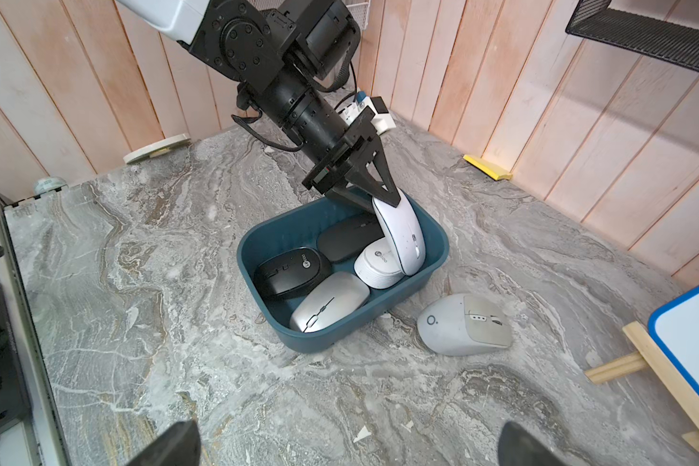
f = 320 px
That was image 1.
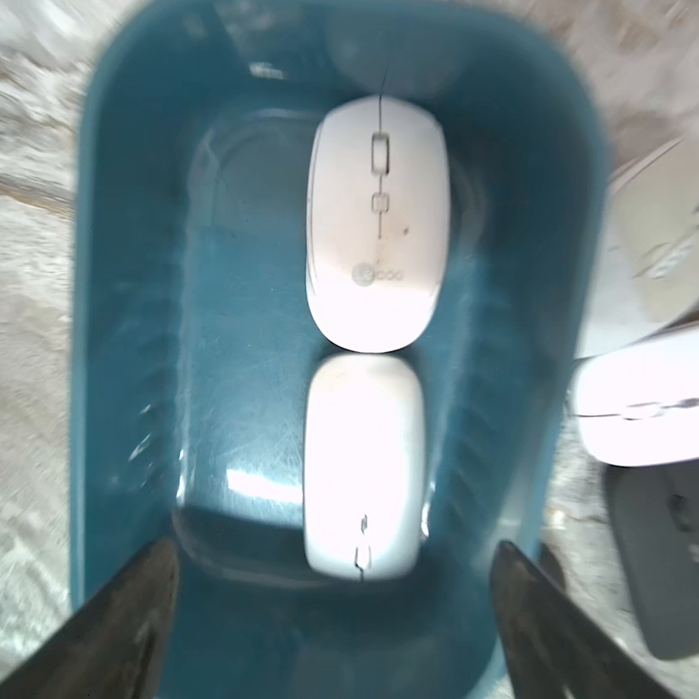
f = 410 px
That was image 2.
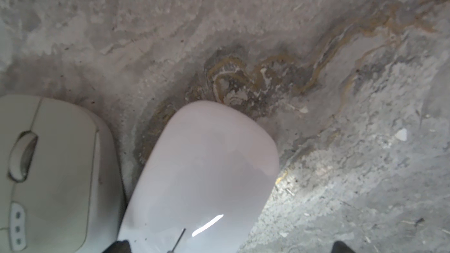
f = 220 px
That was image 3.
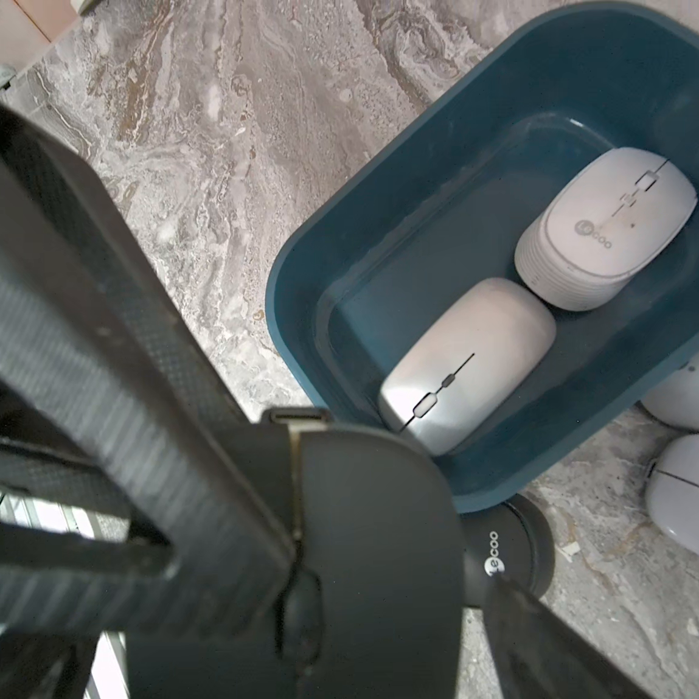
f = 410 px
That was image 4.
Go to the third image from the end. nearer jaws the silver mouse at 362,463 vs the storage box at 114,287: the silver mouse
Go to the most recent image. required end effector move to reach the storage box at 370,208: right by 45 mm; up by 54 mm; forward by 199 mm
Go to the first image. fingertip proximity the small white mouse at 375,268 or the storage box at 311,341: the storage box
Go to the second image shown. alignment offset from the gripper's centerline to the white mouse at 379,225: right by 17 mm; up by 51 mm
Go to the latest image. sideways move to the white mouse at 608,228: right by 167 mm
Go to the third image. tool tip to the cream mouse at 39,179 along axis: 9 mm
